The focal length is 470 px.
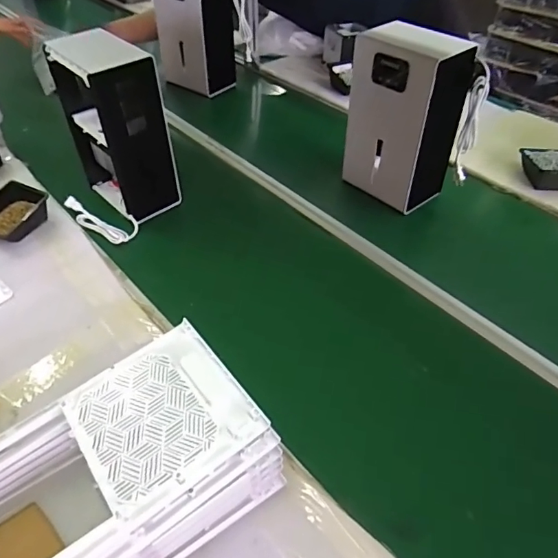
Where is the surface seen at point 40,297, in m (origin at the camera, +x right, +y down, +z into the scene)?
(-0.464, 0.035, 0.924)

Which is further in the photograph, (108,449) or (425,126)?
(425,126)

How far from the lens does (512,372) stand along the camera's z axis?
0.71 m

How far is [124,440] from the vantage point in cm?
55.2

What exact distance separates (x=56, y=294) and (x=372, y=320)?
631 mm

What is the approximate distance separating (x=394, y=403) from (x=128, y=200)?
0.71 meters

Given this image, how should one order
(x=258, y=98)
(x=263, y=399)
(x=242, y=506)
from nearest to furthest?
(x=242, y=506)
(x=263, y=399)
(x=258, y=98)

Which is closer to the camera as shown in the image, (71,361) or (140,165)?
(71,361)

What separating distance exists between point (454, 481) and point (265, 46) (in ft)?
5.19

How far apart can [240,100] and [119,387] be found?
1414 mm

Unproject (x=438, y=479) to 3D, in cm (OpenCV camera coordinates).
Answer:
(26.0, 32.7, 77.4)

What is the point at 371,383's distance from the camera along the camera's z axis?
925mm

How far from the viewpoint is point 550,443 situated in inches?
25.28

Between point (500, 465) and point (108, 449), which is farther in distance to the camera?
point (500, 465)

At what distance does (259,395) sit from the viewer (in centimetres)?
101.4

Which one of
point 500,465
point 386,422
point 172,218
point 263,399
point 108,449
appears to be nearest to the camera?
point 108,449

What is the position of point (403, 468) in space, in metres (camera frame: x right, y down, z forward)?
(0.217, 0.331, 0.829)

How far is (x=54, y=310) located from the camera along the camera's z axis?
0.90 m

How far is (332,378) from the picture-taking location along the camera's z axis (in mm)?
973

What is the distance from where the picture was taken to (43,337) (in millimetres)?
867

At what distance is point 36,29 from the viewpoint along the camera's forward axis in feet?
5.48

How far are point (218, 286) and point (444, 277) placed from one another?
2.451 feet

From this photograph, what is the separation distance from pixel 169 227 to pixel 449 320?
2.122 ft
